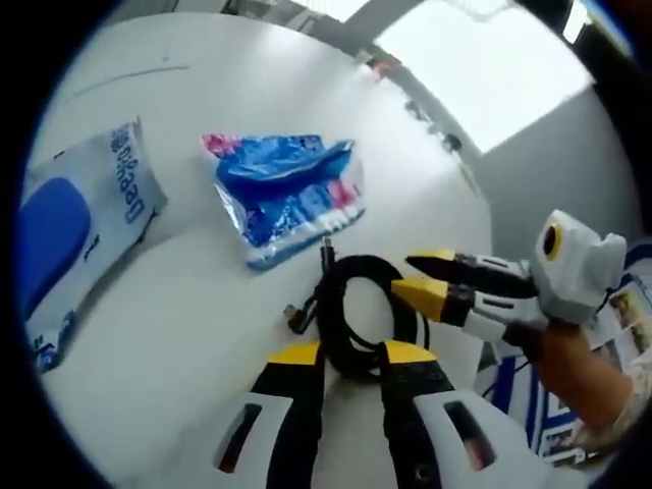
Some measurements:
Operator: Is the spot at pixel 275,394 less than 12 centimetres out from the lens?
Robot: Yes.
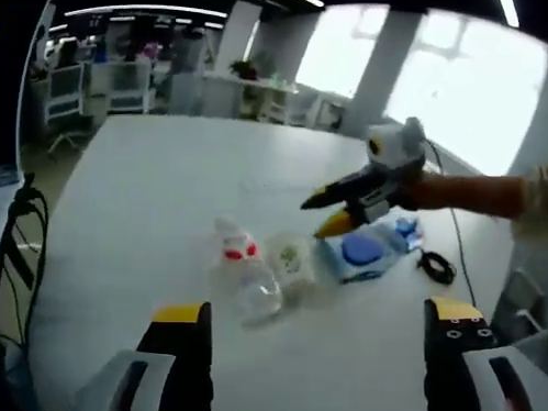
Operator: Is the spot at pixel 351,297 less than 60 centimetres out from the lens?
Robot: Yes.
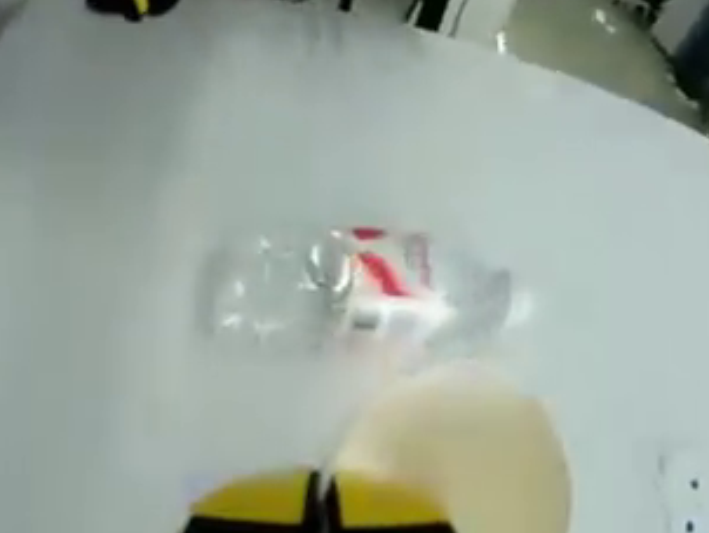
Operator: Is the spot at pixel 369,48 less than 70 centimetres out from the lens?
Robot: Yes.
